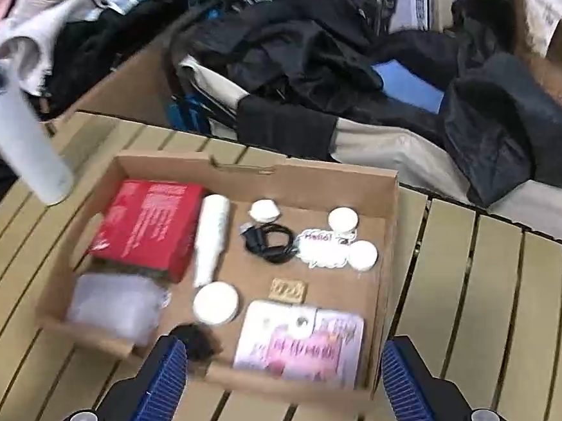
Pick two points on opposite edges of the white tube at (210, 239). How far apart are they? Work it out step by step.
Physical size ≈ 9.7 cm
Endpoints: (203, 285), (218, 194)
Apparent size = √((218 − 203)² + (285 − 194)²) = 92 px
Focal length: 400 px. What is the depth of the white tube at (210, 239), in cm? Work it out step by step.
Depth = focal length × physical size / apparent size = 400 × 9.7 / 92 = 42.2 cm
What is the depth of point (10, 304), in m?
0.41
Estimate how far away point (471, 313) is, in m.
0.35
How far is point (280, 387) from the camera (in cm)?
26.4
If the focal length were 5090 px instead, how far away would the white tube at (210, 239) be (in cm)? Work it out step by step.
Depth = focal length × physical size / apparent size = 5090 × 9.7 / 92 = 536.7 cm
